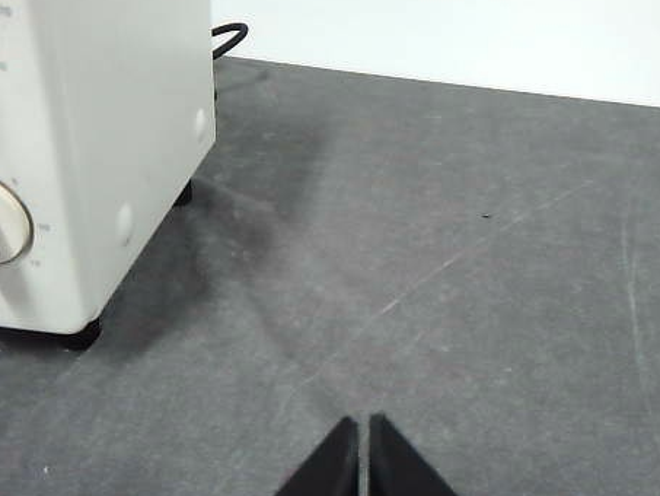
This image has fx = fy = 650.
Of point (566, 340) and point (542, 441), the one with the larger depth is point (566, 340).
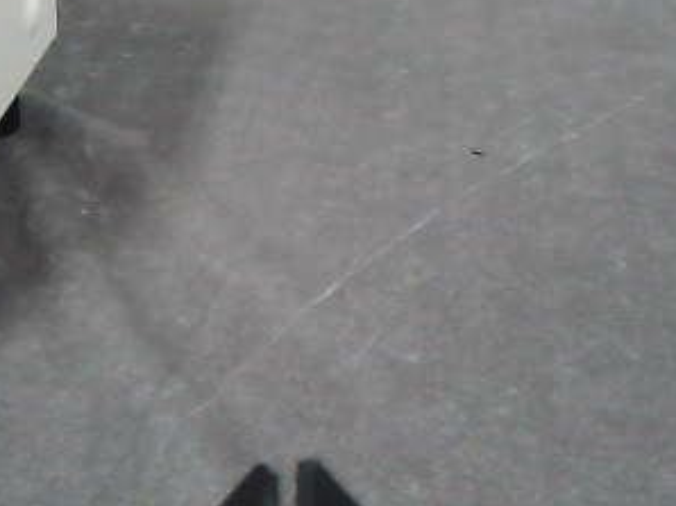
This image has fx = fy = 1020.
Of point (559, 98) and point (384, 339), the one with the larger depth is point (559, 98).
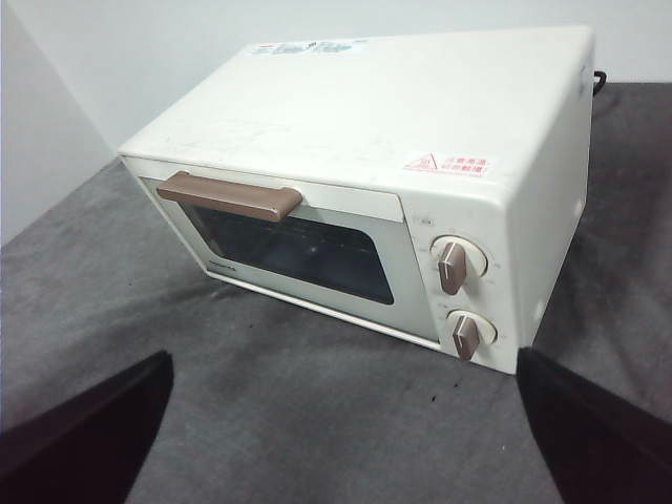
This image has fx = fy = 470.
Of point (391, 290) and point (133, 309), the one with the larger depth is point (133, 309).
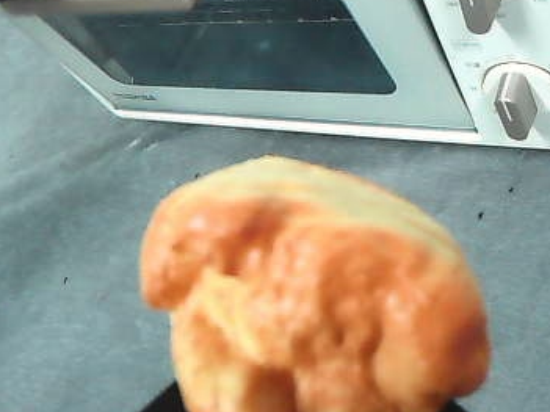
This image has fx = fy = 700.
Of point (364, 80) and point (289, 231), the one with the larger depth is point (364, 80).
